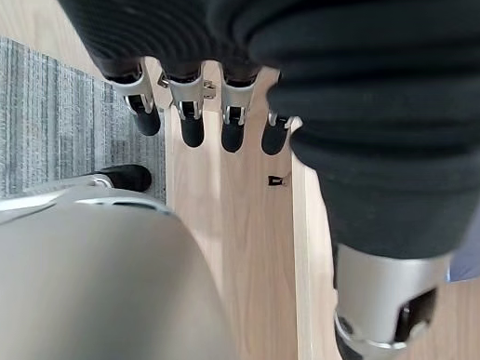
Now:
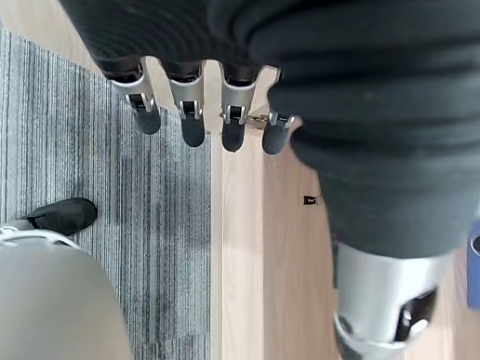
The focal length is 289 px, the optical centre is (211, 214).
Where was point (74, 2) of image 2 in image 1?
on the gripper
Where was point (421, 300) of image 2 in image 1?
on the gripper
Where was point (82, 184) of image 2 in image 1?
[15, 164]
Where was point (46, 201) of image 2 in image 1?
out of view
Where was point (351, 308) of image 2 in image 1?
on the gripper
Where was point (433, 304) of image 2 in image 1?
on the gripper
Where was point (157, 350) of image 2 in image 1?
hidden
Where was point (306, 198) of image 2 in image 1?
[271, 178]
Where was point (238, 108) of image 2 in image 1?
on the gripper
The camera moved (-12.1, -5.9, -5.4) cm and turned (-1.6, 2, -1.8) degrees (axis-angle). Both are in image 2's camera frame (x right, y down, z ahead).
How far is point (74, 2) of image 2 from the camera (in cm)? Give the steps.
Match in image 1: it moves with the camera, so can't triangulate
Depth by eye: about 7.0 cm
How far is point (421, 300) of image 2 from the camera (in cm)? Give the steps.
Match in image 1: it moves with the camera, so can't triangulate
Depth by eye: about 7.0 cm
